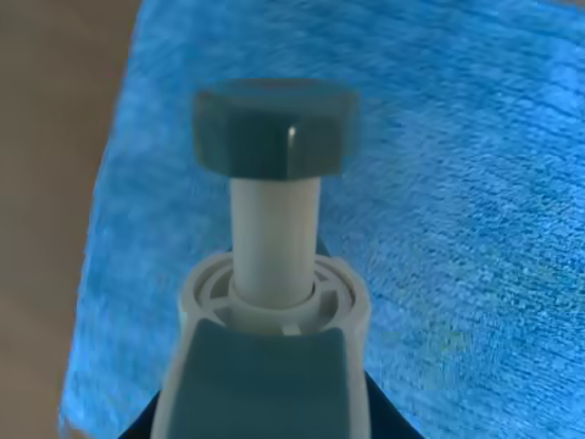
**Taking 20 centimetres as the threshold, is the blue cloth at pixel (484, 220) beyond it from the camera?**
no

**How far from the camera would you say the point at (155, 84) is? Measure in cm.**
about 17.2 centimetres

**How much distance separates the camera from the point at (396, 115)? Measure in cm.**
about 16.1 centimetres

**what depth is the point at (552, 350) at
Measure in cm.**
about 17.6 centimetres

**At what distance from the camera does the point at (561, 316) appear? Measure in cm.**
about 17.2 centimetres

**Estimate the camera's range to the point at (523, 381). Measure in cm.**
about 18.1 centimetres

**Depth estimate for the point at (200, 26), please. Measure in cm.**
about 16.3 centimetres

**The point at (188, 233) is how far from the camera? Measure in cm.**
about 18.6 centimetres

